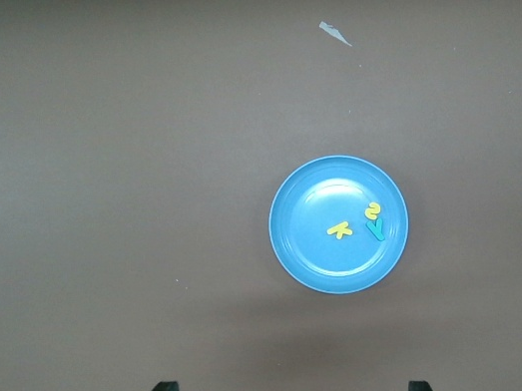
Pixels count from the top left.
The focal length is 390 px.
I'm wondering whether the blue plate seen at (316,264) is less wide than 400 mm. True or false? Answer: True
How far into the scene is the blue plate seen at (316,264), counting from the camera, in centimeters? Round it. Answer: 57 cm
